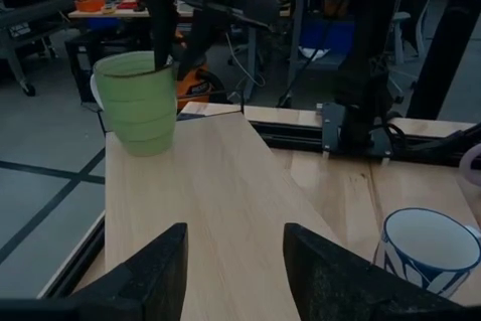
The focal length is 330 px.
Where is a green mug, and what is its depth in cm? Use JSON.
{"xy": [132, 89], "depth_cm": 33.4}
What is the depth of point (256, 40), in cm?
312.1
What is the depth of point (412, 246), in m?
0.324
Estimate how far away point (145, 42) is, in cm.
272.2
